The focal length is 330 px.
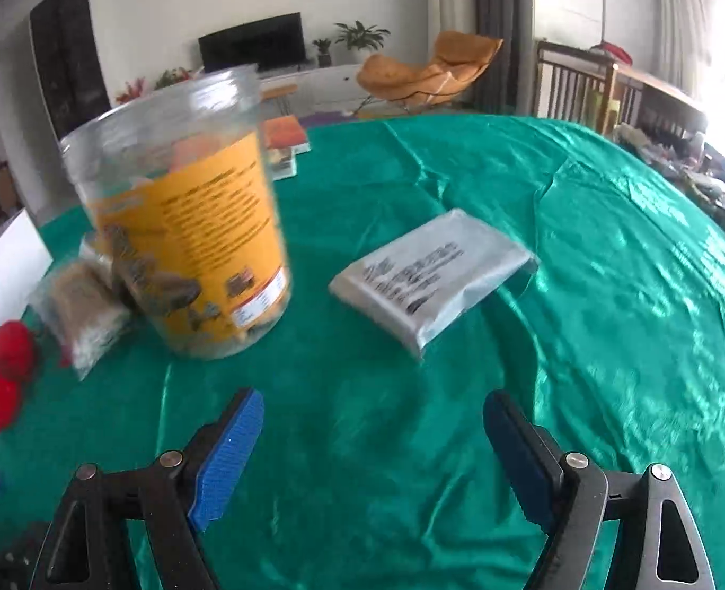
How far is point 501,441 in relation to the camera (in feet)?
0.296

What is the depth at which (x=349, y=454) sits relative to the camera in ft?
0.475

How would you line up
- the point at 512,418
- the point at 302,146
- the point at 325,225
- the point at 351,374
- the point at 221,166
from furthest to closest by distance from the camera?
the point at 302,146, the point at 325,225, the point at 351,374, the point at 221,166, the point at 512,418

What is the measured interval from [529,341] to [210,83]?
8.26 inches

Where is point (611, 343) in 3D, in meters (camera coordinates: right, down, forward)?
(0.163, 0.031, 0.168)

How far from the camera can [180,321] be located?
0.163 metres

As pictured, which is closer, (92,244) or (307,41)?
(92,244)

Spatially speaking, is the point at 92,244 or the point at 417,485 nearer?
the point at 417,485

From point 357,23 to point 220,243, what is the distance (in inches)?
116.45

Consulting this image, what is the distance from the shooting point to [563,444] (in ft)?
0.429

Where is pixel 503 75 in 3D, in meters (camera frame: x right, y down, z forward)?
(1.037, -1.649, 1.880)

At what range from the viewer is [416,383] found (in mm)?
169

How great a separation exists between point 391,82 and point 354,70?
0.814 meters

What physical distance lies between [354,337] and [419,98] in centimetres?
184.7

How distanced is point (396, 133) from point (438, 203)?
0.712 ft

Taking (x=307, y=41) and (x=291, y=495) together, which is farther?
(x=307, y=41)

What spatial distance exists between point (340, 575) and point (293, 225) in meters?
0.264

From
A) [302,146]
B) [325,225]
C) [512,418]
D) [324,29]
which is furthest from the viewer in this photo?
[324,29]

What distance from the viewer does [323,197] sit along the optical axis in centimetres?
31.7

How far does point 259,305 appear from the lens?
18.5 cm

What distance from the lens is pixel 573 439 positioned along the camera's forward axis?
5.17 inches

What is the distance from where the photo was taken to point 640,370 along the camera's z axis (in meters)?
0.151

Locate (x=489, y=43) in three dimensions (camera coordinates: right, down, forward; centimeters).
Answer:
(80.0, -163.3, 153.3)
